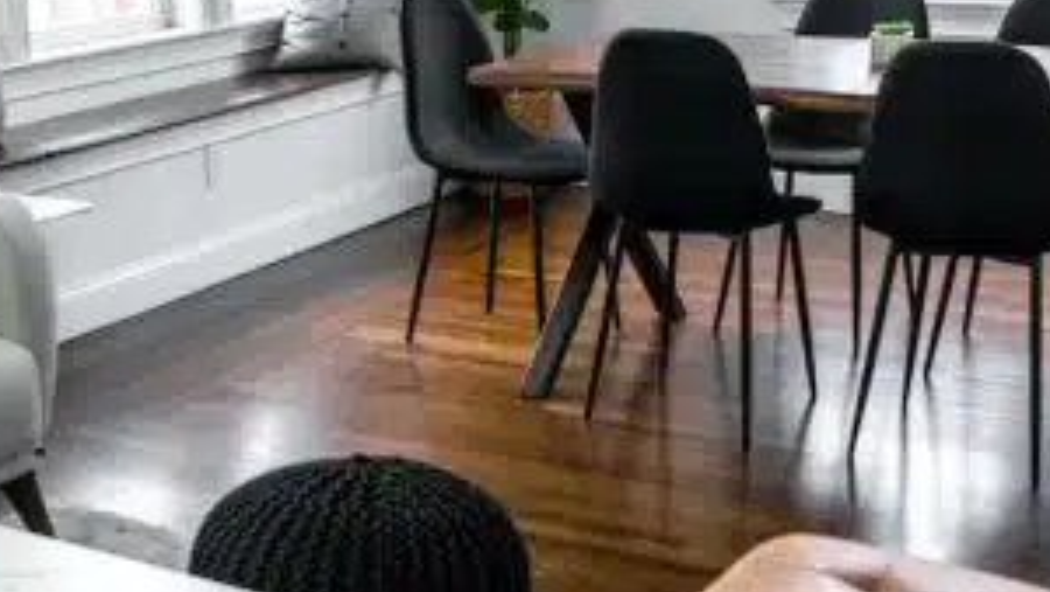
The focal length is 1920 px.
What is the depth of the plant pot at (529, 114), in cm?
666.0
